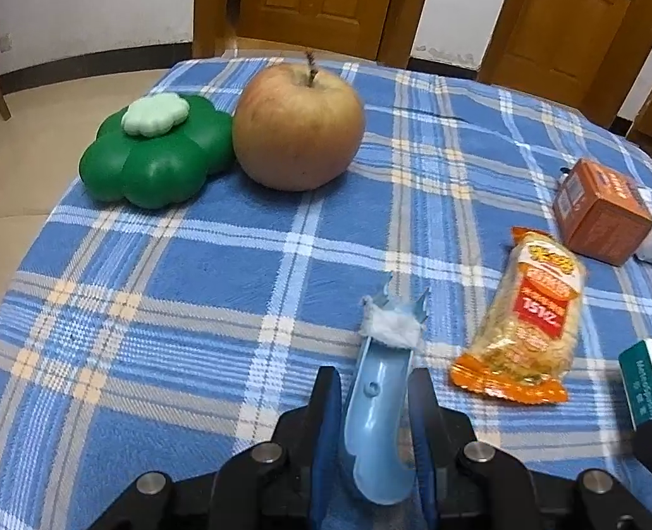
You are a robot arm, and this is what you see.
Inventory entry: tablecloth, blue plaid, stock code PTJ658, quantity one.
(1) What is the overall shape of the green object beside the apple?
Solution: A flower with rounded petals
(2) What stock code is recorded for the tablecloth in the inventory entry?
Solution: PTJ658
(3) Give me the range from the camera to the spot at pixel (x=347, y=30).
Solution: 169.3 centimetres
(4) Between the green clover-shaped container at (x=156, y=155) and the spot at pixel (x=56, y=355), how far is it?
Solution: 10.5 centimetres
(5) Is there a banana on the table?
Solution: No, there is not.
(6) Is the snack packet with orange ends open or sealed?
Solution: The snack packet appears to be sealed.
(7) Which of these is closer to the viewer: the green clover-shaped container at (x=156, y=155) or the spot at pixel (x=635, y=486)?
Solution: the spot at pixel (x=635, y=486)
